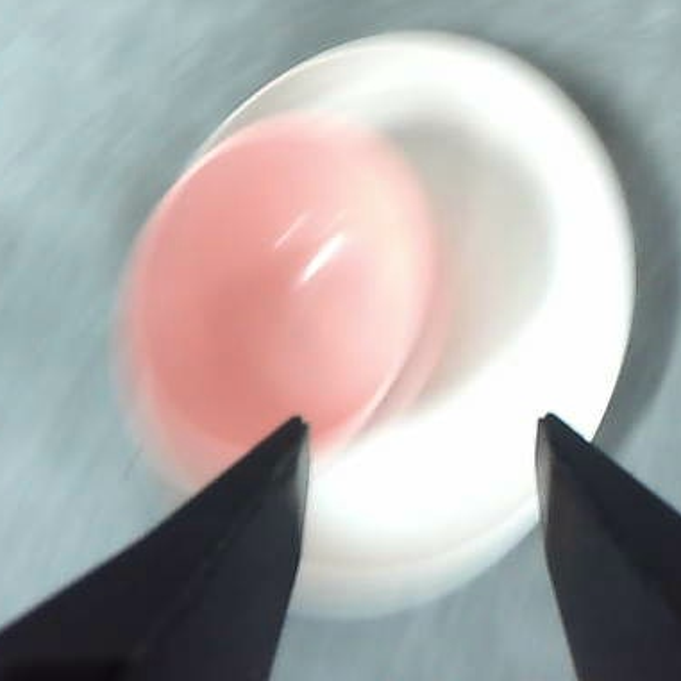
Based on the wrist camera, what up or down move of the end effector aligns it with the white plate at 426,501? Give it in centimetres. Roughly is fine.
Down: 11 cm.
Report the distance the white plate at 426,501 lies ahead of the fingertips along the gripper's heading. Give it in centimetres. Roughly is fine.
Roughly 12 cm.
